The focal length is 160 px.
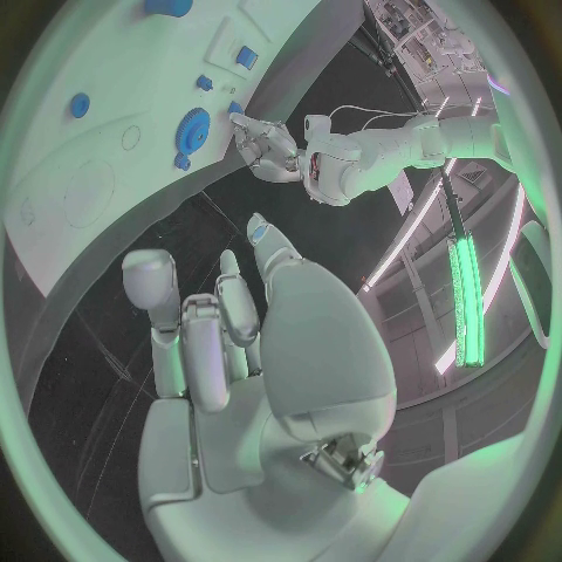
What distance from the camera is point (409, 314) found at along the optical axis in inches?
80.76

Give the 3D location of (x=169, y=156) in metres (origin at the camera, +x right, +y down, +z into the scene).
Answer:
(-0.154, -0.144, 0.169)

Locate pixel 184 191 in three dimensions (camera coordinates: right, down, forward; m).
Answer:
(-0.193, -0.151, 0.280)

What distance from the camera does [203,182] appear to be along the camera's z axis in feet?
1.091

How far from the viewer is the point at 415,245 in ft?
7.290

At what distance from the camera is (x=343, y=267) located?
1121 mm

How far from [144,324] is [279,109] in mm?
831

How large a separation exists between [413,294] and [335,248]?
7.093 ft

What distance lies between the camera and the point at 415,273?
194.6cm

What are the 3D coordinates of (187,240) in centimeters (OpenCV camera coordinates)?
(-47.0, -17.1, 75.7)

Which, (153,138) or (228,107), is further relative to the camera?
(228,107)

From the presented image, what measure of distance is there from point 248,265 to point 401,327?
2.626m

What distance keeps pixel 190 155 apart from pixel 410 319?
307.9 centimetres

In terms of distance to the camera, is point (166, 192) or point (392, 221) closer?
point (166, 192)

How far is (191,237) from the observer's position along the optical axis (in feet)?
2.546

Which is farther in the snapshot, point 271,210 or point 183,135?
point 271,210

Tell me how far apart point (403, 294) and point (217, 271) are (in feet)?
9.471

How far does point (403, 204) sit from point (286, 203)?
3.048ft

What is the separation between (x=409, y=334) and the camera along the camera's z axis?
2.012 m

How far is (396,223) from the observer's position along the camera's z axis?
993 mm

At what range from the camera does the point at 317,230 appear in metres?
1.035

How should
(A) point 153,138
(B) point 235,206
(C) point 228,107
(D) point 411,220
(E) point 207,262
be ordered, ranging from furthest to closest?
(D) point 411,220 > (B) point 235,206 > (E) point 207,262 > (C) point 228,107 > (A) point 153,138

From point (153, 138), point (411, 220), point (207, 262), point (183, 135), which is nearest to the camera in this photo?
point (153, 138)
